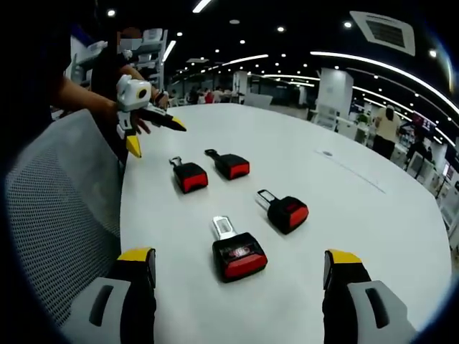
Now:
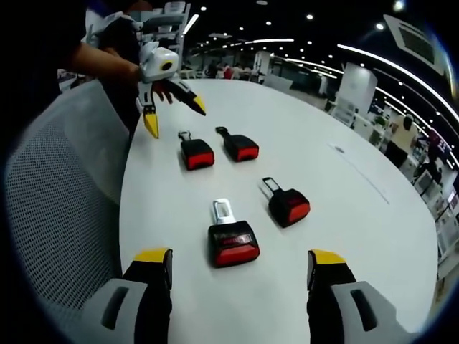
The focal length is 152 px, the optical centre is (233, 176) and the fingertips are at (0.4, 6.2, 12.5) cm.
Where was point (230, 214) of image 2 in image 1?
[231, 229]
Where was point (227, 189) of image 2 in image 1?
[225, 206]
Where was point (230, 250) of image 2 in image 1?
[237, 262]
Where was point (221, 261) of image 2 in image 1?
[229, 274]
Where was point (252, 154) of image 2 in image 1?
[244, 170]
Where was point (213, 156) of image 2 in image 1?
[206, 177]
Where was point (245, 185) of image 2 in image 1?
[241, 200]
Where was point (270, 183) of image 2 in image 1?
[266, 195]
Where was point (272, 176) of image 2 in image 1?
[266, 188]
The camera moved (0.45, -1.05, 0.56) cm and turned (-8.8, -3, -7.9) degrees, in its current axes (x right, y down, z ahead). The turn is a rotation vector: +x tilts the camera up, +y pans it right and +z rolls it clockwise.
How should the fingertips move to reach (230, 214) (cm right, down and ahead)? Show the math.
Match in image 1: (231, 229)
Lens distortion: too large to triangulate
Estimated depth ≈ 19.8 cm
Right of the camera = (x − centre x) × depth / focal length = (230 − 233) × 19.8 / 152 = -0.4 cm
Down from the camera = (y − centre y) × depth / focal length = (214 − 176) × 19.8 / 152 = 5.0 cm
Offset = (right, down, depth) − fingertips = (-0.4, 5.0, 19.8) − (0.4, 6.2, 12.5) = (-0.8, -1.2, 7.3) cm
Between the fingers? no
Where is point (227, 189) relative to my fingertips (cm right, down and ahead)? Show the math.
Match in image 1: (225, 206)
Lens distortion: small
Corrected for the turn = (225, 206) rotated by (8.8, 3, 7.9) degrees = (231, 182)
Disparity in y = 182 − 189 = -7 px, too small to triangulate
Estimated depth ≈ 23.7 cm
Right of the camera = (x − centre x) × depth / focal length = (227 − 233) × 23.7 / 152 = -0.9 cm
Down from the camera = (y − centre y) × depth / focal length = (189 − 176) × 23.7 / 152 = 2.0 cm
Offset = (right, down, depth) − fingertips = (-0.9, 2.0, 23.7) − (0.4, 6.2, 12.5) = (-1.3, -4.2, 11.2) cm
Between the fingers? no
